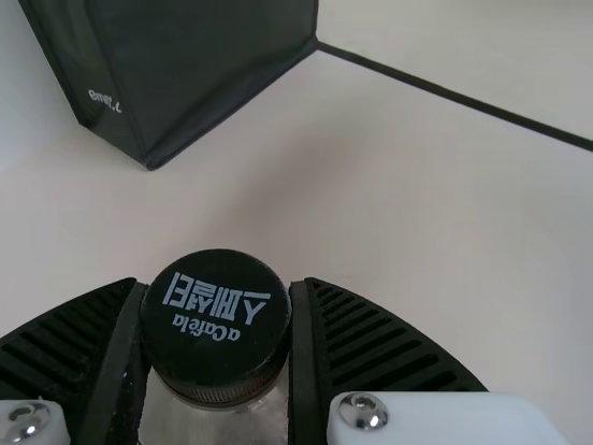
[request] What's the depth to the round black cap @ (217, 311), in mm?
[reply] About 110 mm
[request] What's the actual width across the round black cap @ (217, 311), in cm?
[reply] About 3.7 cm
